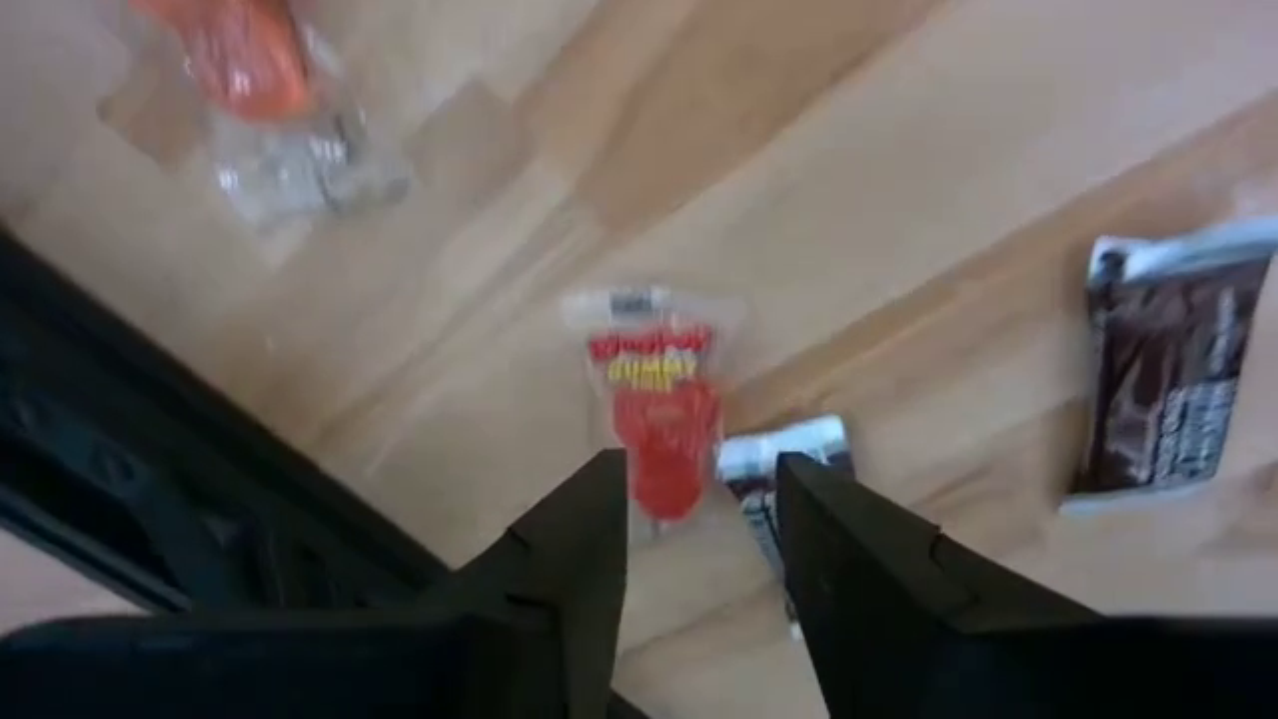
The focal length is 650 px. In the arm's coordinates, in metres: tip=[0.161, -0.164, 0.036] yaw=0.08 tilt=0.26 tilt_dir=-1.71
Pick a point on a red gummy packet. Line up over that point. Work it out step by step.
Red gummy packet: at (653, 330)
Where the gripper would land: (700, 344)
Error right in the image ≈ -0.011 m
Error up in the image ≈ 0.003 m
Image right, in the arm's axes = (cos(yaw), sin(yaw)) = (cos(0.08), sin(0.08)) = (0.997, 0.080)
Image up, in the arm's axes = (-sin(yaw), cos(yaw)) = (-0.080, 0.997)
Move = error right · image right + error up · image up = -0.011 · (0.997, 0.080) + 0.003 · (-0.080, 0.997) = (-0.011, 0.002) m
Goal = tip + move = (0.161, -0.164) + (-0.011, 0.002) = (0.150, -0.162) m
Distance to move = √((-0.011)² + 0.002²) = 0.011 m
Already lined up (within 0.02 m)? 0.011 < 0.02, so yes
